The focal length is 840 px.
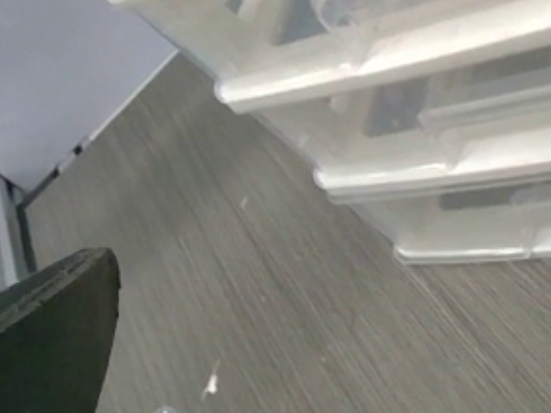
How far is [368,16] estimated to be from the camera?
273 mm

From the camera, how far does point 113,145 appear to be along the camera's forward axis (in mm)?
703

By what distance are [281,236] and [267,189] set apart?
0.143 feet

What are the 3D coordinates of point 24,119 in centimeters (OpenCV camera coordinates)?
(-22.7, -8.1, 80.0)

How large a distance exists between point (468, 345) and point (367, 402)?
0.184ft

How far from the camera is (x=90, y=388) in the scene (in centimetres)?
14.2

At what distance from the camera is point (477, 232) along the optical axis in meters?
0.37

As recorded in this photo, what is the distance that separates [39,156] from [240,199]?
347mm

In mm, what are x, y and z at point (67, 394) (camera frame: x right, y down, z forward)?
(-30, 28, 131)

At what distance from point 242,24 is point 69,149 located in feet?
1.85

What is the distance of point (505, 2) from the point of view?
24.8 cm

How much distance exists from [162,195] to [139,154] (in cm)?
6.7

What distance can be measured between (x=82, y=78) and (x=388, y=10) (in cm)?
57.4

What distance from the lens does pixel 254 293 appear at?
0.49 m

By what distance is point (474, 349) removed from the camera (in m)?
0.37

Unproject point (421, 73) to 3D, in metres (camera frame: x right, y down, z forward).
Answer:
(0.050, -0.045, 0.279)

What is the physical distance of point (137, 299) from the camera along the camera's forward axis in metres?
0.56

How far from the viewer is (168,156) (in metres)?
0.63
